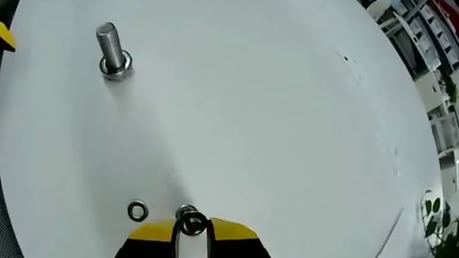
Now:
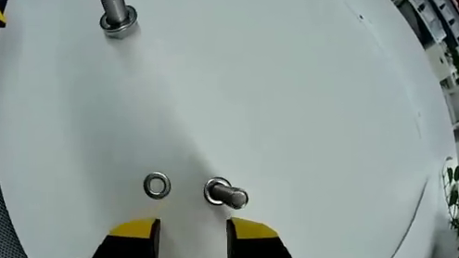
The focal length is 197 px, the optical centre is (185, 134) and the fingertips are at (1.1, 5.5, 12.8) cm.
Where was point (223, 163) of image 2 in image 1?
[200, 189]
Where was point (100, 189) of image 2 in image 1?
[93, 209]
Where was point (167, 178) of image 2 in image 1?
[146, 206]
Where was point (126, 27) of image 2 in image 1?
[122, 73]
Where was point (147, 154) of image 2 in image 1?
[133, 184]
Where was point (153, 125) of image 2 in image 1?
[142, 158]
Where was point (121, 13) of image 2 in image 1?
[118, 61]
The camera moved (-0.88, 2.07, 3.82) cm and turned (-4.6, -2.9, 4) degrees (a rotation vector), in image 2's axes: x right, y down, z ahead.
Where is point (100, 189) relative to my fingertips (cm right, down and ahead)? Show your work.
Match in image 1: (93, 209)
Lens distortion: too large to triangulate
Estimated depth: about 13.7 cm
Right of the camera: about -6.5 cm
Down from the camera: about 4.3 cm
From the fingertips = (right, down, depth) - fingertips = (-6.5, 4.3, 13.7) - (1.1, 5.5, 12.8) = (-7.6, -1.2, 0.9) cm
Is that point where the fingertips would close? no
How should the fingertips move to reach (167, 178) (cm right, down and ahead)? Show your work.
Match in image 1: (146, 206)
Lens distortion: too large to triangulate
Estimated depth: about 14.0 cm
Right of the camera = (x - centre x) * depth / focal length = (167 - 185) * 14.0 / 197 = -1.3 cm
Down from the camera = (y - centre y) * depth / focal length = (178 - 134) * 14.0 / 197 = 3.1 cm
From the fingertips = (right, down, depth) - fingertips = (-1.3, 3.1, 14.0) - (1.1, 5.5, 12.8) = (-2.4, -2.4, 1.2) cm
Is that point where the fingertips would close? no
